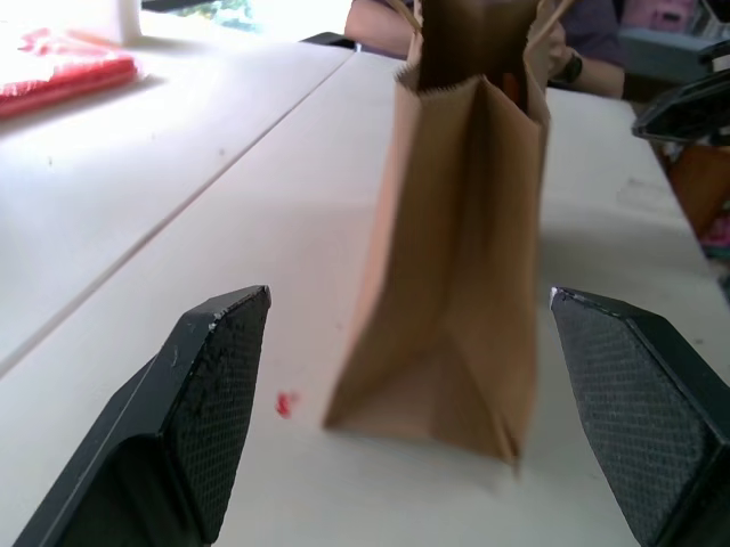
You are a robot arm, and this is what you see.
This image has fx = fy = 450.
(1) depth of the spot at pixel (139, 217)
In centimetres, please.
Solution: about 30.6 centimetres
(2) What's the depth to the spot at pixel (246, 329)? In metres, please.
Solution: about 0.086 metres
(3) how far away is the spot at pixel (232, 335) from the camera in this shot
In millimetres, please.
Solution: about 78 millimetres
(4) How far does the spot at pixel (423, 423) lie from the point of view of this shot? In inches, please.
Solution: about 8.1 inches
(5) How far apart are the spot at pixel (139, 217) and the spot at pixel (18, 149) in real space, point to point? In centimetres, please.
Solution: about 13.9 centimetres
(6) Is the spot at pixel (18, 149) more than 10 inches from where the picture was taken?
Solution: yes
